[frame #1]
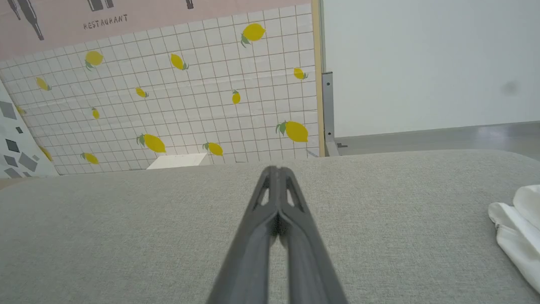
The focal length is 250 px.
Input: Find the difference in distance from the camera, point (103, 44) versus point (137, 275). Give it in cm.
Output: 61.1
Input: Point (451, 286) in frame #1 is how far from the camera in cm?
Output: 19.5
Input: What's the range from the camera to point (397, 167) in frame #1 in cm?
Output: 36.5
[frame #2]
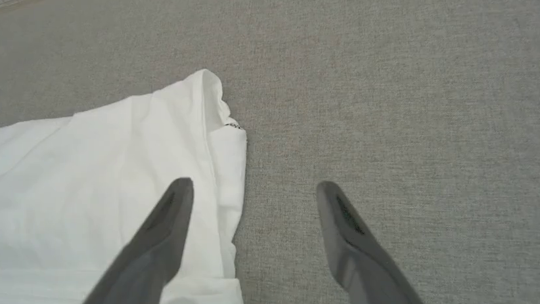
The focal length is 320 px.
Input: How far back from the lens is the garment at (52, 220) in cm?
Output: 21.9
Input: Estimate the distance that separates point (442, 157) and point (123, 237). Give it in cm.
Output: 19.7
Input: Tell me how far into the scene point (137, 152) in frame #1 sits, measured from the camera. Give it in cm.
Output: 106.8
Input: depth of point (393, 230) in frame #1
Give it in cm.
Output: 25.4
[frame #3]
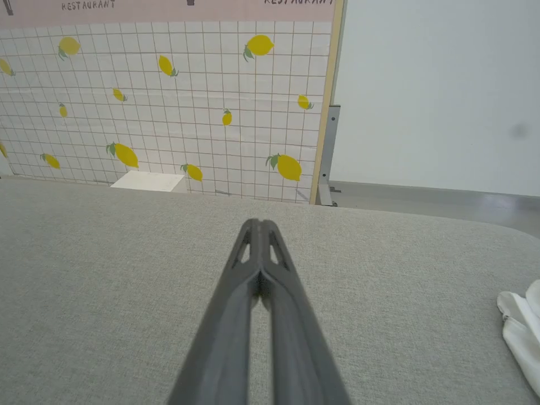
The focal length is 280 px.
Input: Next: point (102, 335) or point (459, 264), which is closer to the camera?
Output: point (102, 335)
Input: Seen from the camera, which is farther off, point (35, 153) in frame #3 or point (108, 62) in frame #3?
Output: point (35, 153) in frame #3
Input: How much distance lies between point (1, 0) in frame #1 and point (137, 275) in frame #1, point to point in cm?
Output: 120.4
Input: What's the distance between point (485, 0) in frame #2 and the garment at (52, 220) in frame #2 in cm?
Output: 33.6
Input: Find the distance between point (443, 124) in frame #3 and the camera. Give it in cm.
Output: 97.0
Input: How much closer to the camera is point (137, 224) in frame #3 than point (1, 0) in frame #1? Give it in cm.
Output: 45.2
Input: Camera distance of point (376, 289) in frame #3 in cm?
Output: 28.2
